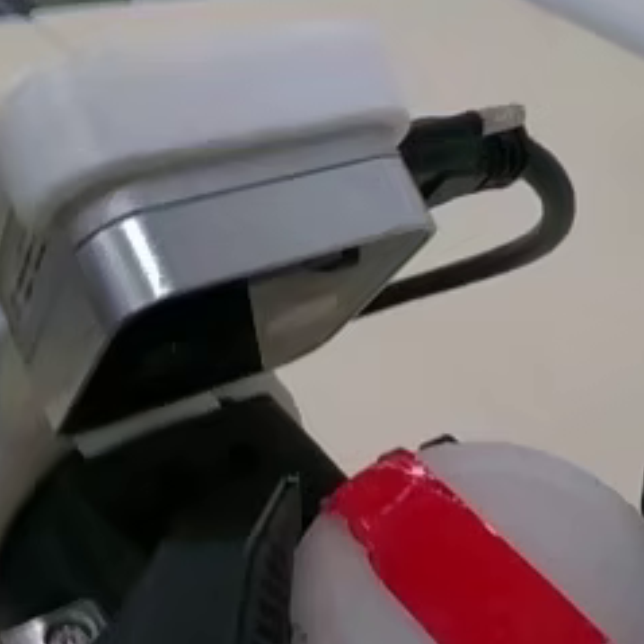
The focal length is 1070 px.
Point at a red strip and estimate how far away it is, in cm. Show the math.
Location: (478, 596)
Edges: (428, 631), (512, 547)
Span in the image = sqrt((512 - 428)**2 + (631 - 547)**2) = 119 px
Real span ~ 1.1 cm
Distance from the camera = focal length * real span / span in the image = 1070 * 1.1 / 119 = 9.9 cm
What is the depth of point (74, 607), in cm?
15.8
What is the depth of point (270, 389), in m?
0.182
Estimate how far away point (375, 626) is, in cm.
9.2
